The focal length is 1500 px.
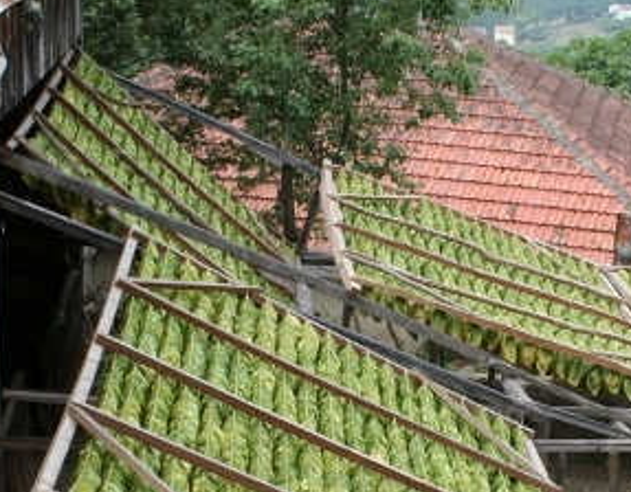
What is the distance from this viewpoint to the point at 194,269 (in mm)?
10251

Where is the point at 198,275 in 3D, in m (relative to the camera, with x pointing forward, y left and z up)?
(10.21, 0.78, -0.20)

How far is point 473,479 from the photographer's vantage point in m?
9.27

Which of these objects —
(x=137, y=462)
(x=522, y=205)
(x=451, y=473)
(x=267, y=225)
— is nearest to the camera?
(x=137, y=462)

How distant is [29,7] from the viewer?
10.3m

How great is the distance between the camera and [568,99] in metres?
23.4

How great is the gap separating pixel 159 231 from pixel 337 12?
21.0 feet

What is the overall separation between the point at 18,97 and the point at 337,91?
6997mm

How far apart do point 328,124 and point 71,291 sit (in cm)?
522

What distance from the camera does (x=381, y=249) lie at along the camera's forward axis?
13.0 metres

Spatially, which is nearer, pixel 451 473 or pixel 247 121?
pixel 451 473

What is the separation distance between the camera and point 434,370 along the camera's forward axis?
10985mm

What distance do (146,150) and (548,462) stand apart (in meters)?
4.23

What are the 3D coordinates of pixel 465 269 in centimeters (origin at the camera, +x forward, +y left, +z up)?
(1303, -130, -20)

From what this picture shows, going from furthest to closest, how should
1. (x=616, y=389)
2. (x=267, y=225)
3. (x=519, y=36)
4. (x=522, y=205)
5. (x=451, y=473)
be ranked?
1. (x=519, y=36)
2. (x=522, y=205)
3. (x=267, y=225)
4. (x=616, y=389)
5. (x=451, y=473)

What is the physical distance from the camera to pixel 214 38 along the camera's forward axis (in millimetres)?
16958

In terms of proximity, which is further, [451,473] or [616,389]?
[616,389]

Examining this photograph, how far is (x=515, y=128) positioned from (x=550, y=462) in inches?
354

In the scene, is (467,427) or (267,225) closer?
(467,427)

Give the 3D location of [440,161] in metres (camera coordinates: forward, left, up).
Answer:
(20.47, -1.70, 1.14)

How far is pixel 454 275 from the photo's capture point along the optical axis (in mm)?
12964

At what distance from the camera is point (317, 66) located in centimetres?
1714

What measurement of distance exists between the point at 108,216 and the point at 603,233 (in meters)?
9.53
